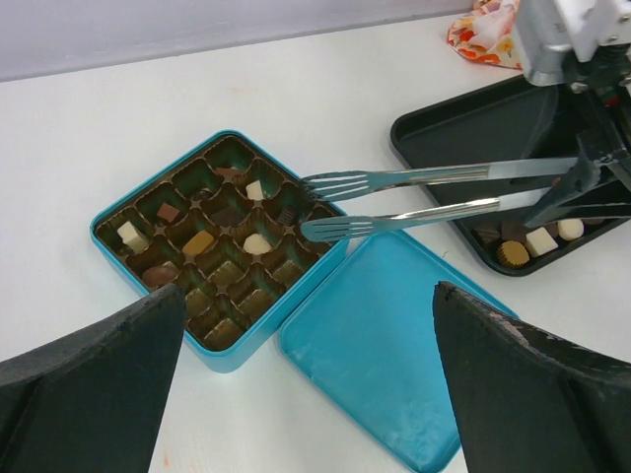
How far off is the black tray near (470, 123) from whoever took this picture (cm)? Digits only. 56.6
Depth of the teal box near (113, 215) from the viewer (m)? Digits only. 0.395
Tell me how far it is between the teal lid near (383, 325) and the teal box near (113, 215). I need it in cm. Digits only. 27.6
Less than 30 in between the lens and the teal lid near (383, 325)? yep
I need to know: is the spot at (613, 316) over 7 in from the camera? yep
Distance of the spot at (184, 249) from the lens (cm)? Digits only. 41.5
